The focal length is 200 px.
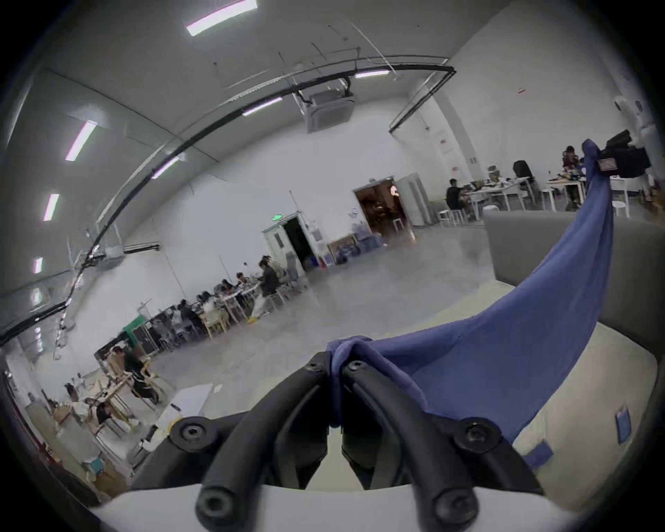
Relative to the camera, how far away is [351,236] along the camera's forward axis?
21.361 feet

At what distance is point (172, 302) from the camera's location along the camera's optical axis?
6848 millimetres

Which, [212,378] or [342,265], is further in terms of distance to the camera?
[342,265]

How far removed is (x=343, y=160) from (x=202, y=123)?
15.864 ft

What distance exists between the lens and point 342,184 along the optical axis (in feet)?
21.854

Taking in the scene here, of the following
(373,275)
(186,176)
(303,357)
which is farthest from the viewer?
(186,176)

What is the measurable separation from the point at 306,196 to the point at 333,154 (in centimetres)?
188.7

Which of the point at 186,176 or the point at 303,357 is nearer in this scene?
the point at 303,357

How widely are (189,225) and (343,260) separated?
6202 mm

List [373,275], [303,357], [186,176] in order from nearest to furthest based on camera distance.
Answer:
1. [303,357]
2. [373,275]
3. [186,176]

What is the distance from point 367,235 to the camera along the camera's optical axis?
6.431 m

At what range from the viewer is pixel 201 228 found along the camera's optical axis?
647.6 centimetres

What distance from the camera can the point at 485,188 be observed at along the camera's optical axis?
12.056 feet

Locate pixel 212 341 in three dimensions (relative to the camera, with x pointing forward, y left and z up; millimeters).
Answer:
(4270, 3130, -1948)

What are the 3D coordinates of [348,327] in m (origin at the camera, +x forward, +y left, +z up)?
(2.646, -0.214, -0.844)

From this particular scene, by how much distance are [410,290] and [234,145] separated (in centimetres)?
714.8

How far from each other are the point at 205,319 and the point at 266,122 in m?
6.383

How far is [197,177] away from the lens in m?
6.085

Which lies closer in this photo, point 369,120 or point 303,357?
point 303,357

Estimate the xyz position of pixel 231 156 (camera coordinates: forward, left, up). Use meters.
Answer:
(6.082, 3.833, 4.190)

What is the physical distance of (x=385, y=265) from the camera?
4.520 meters

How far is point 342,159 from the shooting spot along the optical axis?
649.5 cm

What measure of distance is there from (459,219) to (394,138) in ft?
13.571
